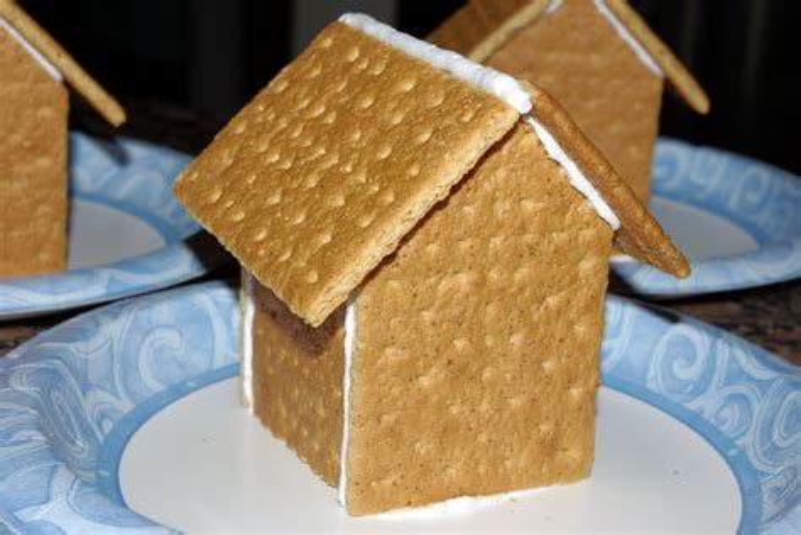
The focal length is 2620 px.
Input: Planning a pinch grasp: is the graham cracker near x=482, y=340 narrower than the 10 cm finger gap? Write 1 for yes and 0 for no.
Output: 1
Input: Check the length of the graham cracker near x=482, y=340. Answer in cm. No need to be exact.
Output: 9 cm
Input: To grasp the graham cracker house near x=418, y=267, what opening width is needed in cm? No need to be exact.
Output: 10 cm
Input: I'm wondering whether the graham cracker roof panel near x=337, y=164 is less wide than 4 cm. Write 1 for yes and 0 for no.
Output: 0
